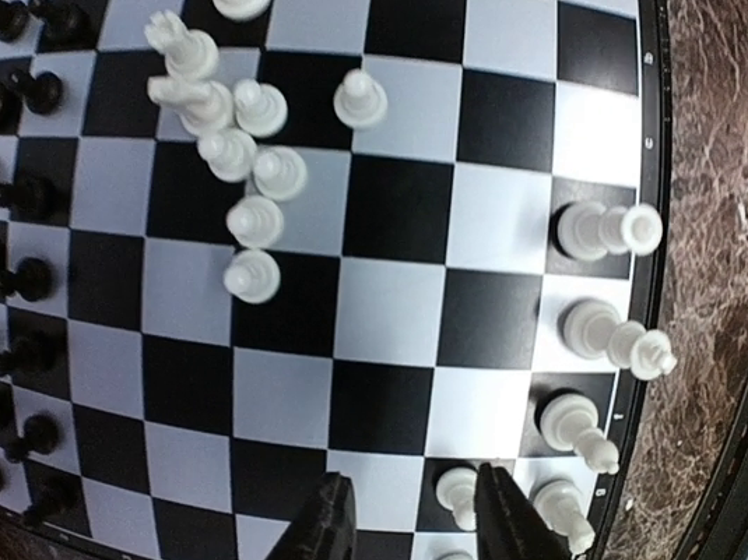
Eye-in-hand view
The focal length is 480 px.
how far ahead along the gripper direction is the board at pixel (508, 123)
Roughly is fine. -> 85 millimetres
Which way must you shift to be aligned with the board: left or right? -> Right
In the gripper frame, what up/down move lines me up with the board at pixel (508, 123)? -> Up by 60 millimetres
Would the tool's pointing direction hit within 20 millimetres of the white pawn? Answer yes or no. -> No
